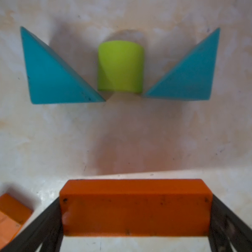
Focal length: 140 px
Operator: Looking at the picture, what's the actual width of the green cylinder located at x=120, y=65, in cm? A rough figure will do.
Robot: roughly 3 centimeters
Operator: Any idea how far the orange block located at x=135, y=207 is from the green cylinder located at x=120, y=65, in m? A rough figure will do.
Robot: roughly 0.08 meters
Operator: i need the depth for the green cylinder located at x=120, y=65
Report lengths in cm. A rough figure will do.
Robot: roughly 10 centimeters
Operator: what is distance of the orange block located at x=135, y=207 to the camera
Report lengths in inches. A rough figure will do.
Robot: roughly 3 inches
